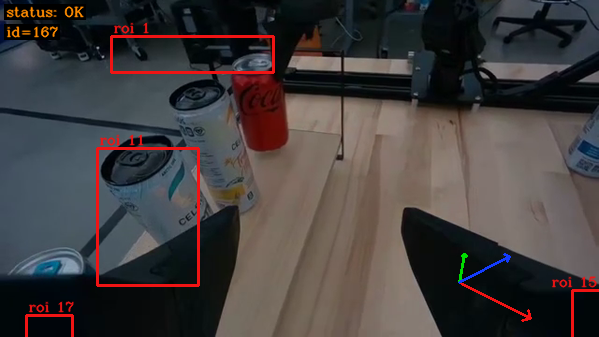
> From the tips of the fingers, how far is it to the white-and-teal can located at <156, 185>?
about 6.3 inches
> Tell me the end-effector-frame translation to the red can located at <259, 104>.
2.4 inches left / 0.3 inches up / 11.0 inches forward
